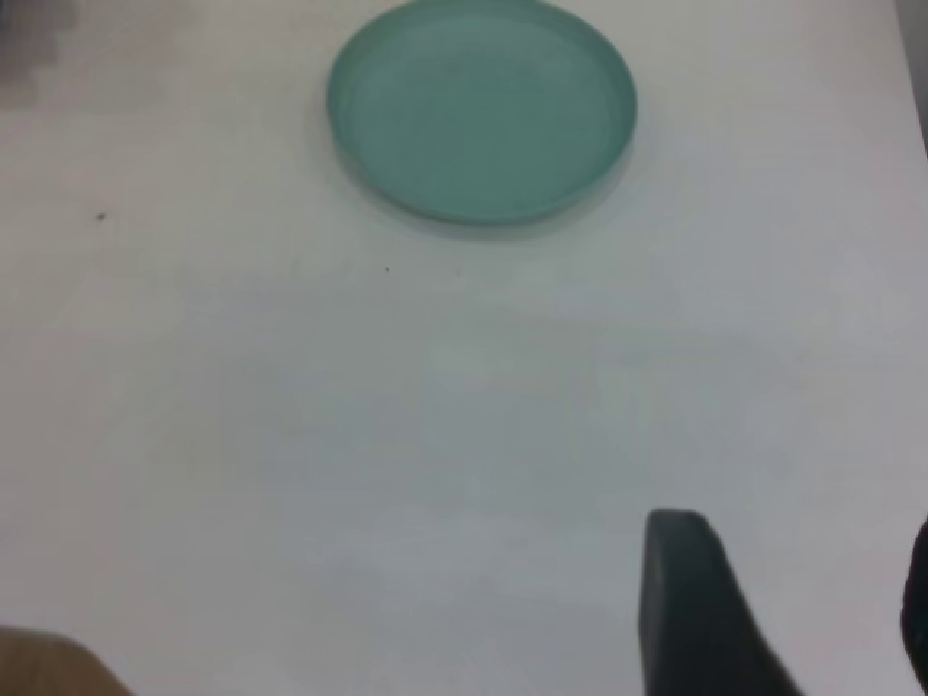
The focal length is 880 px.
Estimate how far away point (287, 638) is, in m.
0.421
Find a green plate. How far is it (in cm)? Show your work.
Pixel: (482, 112)
Endpoints: (329, 111), (635, 111)
Size in pixels = 635 - 329 = 306 px
Actual size: about 20.2 cm
Depth = focal length * actual size / size in pixels = 880 * 20.2 / 306 = 58.1 cm
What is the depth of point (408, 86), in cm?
60.8
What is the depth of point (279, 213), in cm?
55.4
